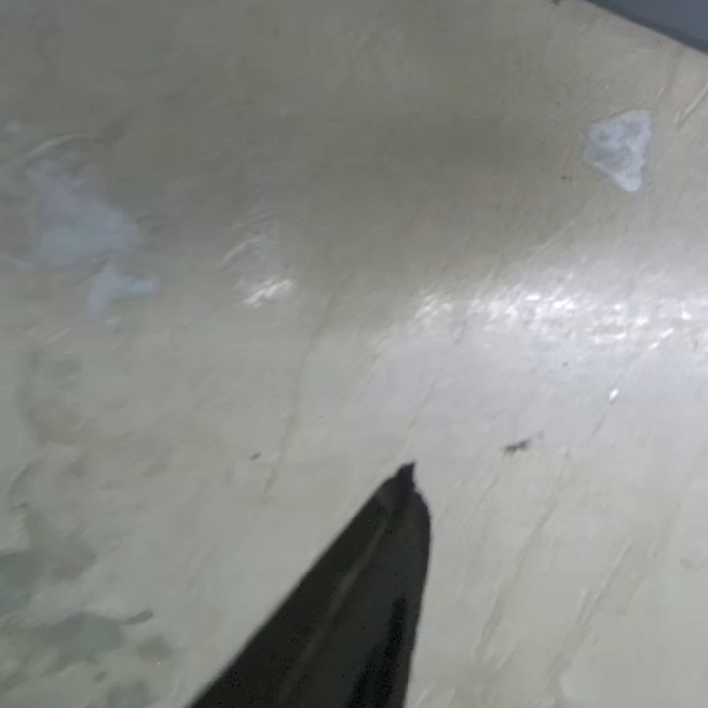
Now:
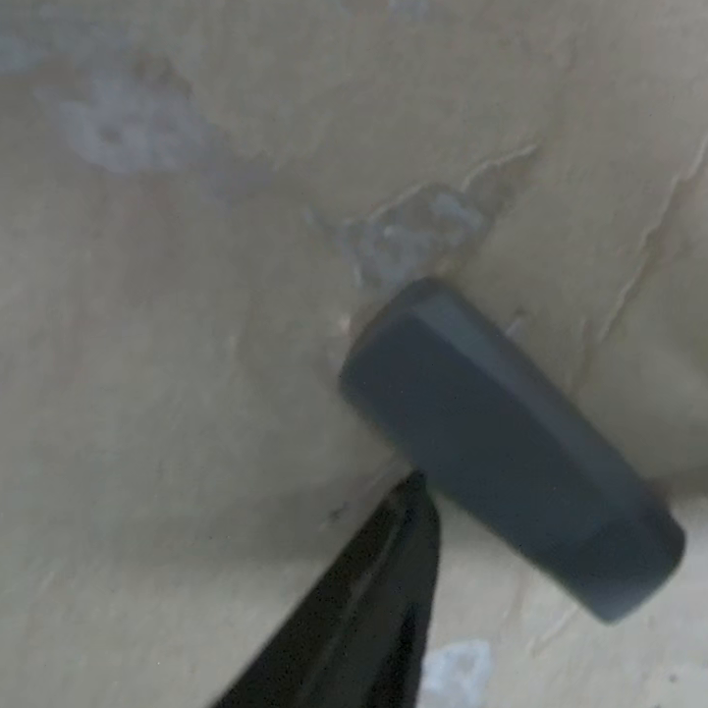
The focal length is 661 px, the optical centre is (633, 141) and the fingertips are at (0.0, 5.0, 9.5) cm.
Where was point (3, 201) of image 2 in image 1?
out of view
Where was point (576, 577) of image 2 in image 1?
out of view
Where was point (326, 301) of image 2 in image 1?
out of view
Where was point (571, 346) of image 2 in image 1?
out of view
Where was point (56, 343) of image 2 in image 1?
out of view
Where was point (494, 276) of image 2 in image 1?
out of view
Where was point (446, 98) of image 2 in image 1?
out of view
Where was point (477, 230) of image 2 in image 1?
out of view
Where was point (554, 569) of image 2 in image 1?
[698, 51]
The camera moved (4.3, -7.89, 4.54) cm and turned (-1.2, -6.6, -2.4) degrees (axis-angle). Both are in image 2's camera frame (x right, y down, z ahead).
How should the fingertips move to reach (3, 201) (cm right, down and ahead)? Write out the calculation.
Same point in image 1: out of view, so can't triangulate
Estimated depth ≈ 7.8 cm
Right of the camera = (x - centre x) · depth / focal length = (3 - 633) · 7.8 / 661 = -7.4 cm
Down from the camera = (y - centre y) · depth / focal length = (201 - 141) · 7.8 / 661 = 0.7 cm
From the fingertips = (right, down, depth) - fingertips = (-7.4, 0.7, 7.8) - (0.0, 5.0, 9.5) = (-7.4, -4.3, -1.7) cm
Would closing now pinch that exact spot? no
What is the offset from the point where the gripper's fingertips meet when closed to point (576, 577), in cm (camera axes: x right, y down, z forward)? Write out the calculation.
Same point in image 1: out of view, so can't triangulate
Estimated depth ≈ 9.1 cm
Right of the camera ≈ -0.8 cm
Down from the camera ≈ 5.6 cm
From the fingertips = (right, down, depth) - fingertips = (-0.8, 5.6, 9.1) - (0.0, 5.0, 9.5) = (-0.8, 0.6, -0.4) cm
Would closing now pinch that exact spot? yes
